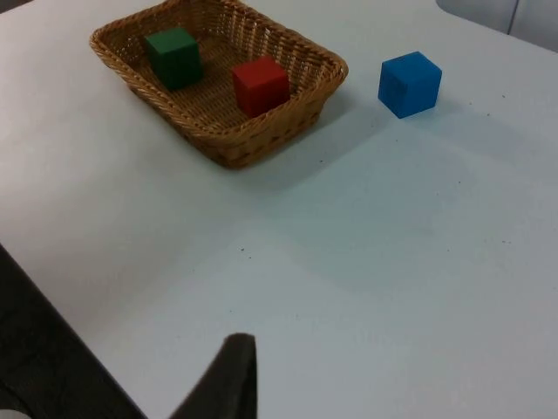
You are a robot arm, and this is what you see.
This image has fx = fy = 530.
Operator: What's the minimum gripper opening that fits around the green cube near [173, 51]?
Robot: 6.3 cm
